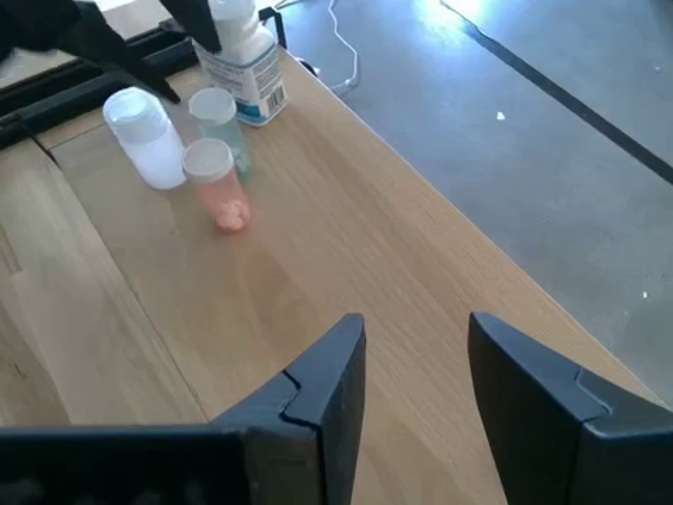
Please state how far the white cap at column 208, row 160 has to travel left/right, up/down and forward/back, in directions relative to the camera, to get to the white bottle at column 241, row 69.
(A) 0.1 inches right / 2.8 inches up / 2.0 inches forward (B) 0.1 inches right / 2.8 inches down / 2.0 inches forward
(A)
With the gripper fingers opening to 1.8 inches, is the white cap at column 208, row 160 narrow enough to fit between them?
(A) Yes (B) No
(A)
